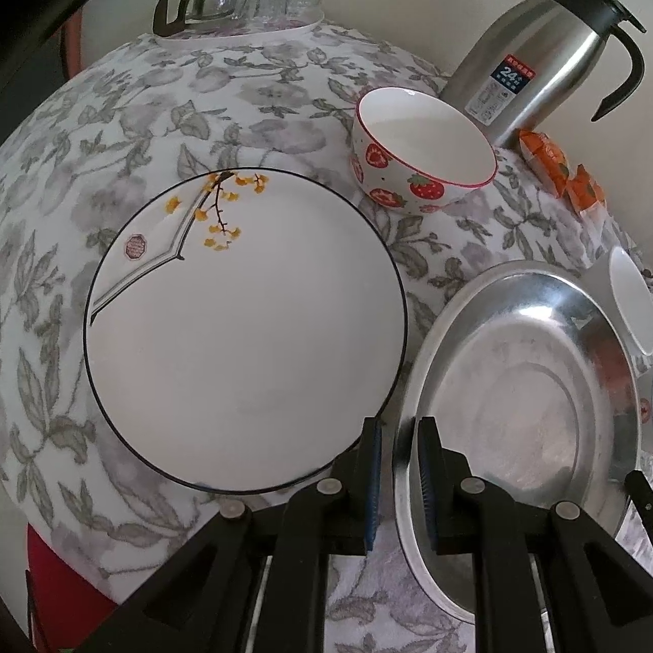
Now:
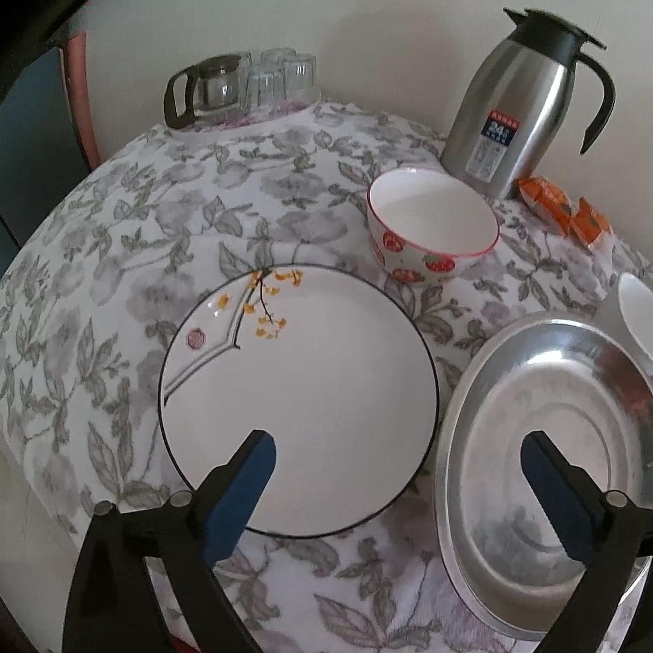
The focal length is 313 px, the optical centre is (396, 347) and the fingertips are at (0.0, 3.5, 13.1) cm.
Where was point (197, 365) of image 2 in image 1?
[133, 278]
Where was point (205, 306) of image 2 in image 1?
[151, 209]
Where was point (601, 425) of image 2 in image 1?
[574, 396]
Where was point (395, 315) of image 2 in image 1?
[367, 235]
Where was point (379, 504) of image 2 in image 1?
[327, 458]
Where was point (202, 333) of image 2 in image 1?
[144, 240]
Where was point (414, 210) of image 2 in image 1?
[406, 131]
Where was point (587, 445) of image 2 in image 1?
[558, 415]
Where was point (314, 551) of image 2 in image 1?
[250, 507]
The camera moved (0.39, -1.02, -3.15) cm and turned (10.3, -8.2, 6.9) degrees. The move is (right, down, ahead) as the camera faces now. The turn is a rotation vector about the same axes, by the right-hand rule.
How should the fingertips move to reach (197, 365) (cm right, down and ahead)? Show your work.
Match in image 1: (133, 278)
Lens distortion: too large to triangulate
Estimated depth ≈ 18.6 cm
Right of the camera ≈ -13.9 cm
Down from the camera ≈ 1.3 cm
Offset = (right, down, depth) − fingertips = (-13.9, 1.3, 18.6) − (0.0, 3.5, 13.1) = (-13.9, -2.2, 5.5) cm
Between the fingers? no
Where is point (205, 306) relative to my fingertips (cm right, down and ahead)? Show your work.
Match in image 1: (151, 209)
Lens distortion: too large to triangulate
Estimated depth ≈ 18.9 cm
Right of the camera ≈ -13.5 cm
Down from the camera ≈ -2.9 cm
Offset = (right, down, depth) − fingertips = (-13.5, -2.9, 18.9) − (0.0, 3.5, 13.1) = (-13.5, -6.4, 5.8) cm
Between the fingers? no
